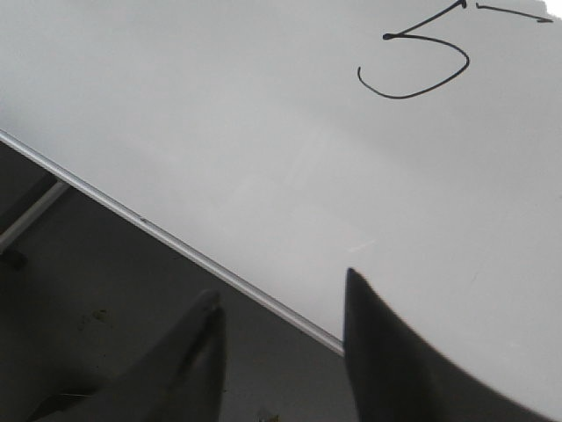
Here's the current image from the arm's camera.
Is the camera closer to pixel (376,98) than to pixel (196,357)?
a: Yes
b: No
b

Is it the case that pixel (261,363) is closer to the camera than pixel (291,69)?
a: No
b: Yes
a

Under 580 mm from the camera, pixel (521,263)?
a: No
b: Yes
b

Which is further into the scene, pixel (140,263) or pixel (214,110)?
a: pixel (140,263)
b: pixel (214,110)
a

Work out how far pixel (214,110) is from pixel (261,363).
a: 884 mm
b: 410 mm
a

